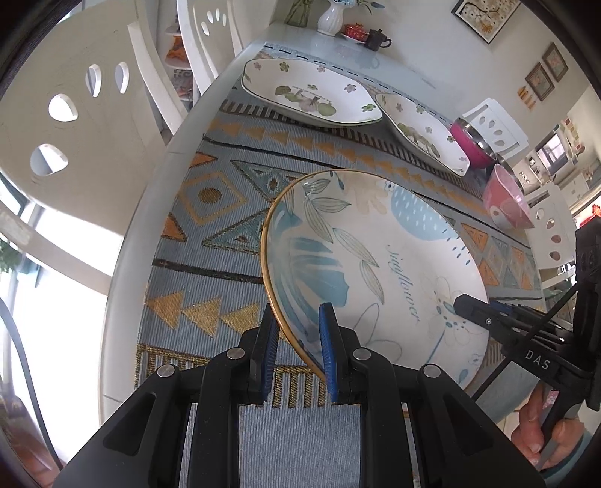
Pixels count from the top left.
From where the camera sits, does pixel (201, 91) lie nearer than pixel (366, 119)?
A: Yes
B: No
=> B
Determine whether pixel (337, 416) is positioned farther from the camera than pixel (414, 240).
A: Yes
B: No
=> B
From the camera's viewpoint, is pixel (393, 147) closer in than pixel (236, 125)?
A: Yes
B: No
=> B
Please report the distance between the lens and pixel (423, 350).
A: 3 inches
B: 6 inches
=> B
